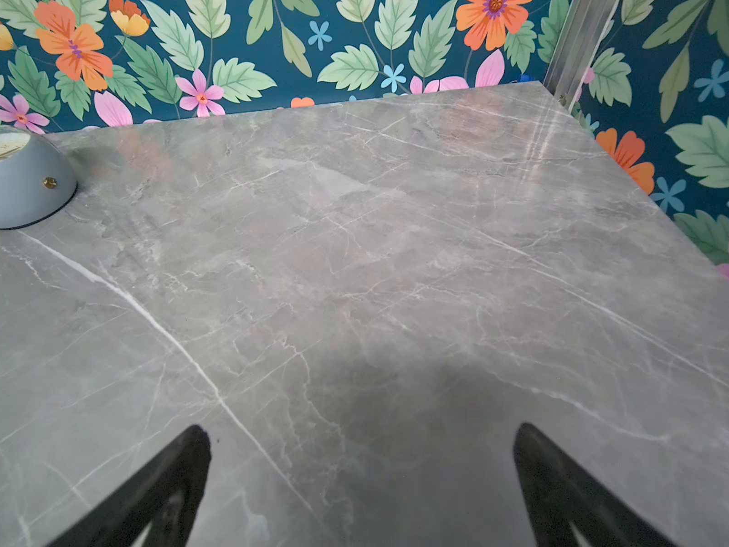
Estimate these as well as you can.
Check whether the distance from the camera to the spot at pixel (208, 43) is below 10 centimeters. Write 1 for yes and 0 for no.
0

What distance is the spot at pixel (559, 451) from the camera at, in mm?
Approximately 84 millimeters

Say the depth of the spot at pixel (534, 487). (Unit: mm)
Approximately 87 millimeters

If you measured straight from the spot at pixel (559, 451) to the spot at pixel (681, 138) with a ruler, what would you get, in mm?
Approximately 327 millimeters

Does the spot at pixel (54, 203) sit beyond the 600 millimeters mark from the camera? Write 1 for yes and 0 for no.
0

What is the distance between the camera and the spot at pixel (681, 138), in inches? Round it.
Approximately 11 inches

